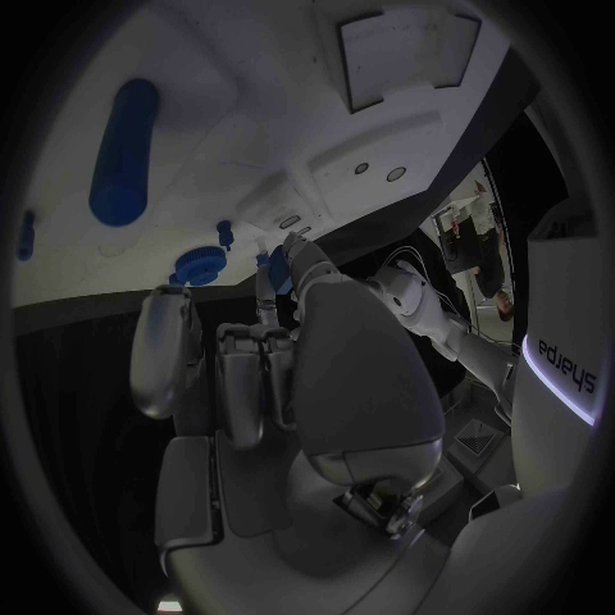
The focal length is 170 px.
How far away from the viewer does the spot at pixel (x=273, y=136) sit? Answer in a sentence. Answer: Measured from the camera, the spot at pixel (x=273, y=136) is 82 millimetres away.
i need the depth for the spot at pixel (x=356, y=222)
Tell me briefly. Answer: The depth of the spot at pixel (x=356, y=222) is 278 millimetres.
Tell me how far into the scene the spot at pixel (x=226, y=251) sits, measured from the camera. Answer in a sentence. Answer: The camera depth at the spot at pixel (x=226, y=251) is 196 millimetres.
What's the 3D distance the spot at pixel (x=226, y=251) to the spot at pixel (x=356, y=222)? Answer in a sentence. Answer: From the spot at pixel (x=226, y=251) to the spot at pixel (x=356, y=222) it is 215 millimetres.
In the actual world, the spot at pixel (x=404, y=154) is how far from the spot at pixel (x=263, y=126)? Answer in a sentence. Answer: The spot at pixel (x=404, y=154) and the spot at pixel (x=263, y=126) are 124 millimetres apart.
